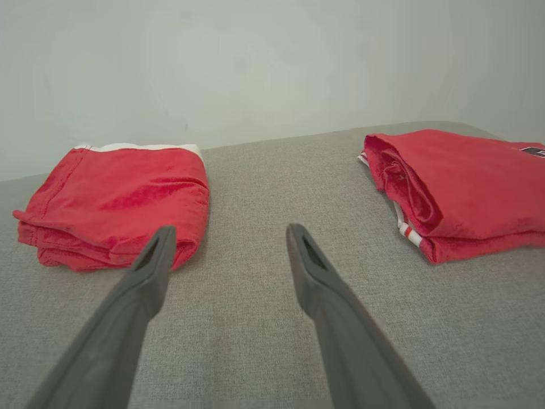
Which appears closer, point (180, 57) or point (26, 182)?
point (26, 182)

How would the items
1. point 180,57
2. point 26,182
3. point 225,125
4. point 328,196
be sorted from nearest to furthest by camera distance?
point 328,196 → point 26,182 → point 180,57 → point 225,125

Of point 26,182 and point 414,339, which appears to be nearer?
point 414,339

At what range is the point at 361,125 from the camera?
2.106ft

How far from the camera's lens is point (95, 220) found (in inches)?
8.25

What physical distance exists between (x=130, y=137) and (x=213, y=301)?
1.788ft

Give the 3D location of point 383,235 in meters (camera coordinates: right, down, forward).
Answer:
(0.091, 0.026, 0.239)

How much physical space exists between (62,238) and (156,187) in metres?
0.089

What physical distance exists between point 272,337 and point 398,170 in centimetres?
18.3

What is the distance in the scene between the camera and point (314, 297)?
82mm

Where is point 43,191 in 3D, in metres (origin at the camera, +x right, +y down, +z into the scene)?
(-0.209, -0.013, 0.231)

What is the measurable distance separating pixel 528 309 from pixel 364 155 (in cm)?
21.2

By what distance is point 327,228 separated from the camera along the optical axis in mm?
249

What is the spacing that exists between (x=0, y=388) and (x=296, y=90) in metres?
0.614

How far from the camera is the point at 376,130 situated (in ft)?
1.586

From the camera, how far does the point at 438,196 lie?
218 millimetres

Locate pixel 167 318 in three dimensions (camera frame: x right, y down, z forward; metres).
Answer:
(-0.075, 0.081, 0.185)

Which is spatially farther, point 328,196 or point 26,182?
point 26,182

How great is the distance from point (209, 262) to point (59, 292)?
128 mm

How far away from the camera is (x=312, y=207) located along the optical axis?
0.904 ft

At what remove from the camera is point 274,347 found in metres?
0.170

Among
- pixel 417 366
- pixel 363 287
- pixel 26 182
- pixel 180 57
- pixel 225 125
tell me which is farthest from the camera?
pixel 225 125

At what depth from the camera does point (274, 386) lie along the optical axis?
0.503 feet
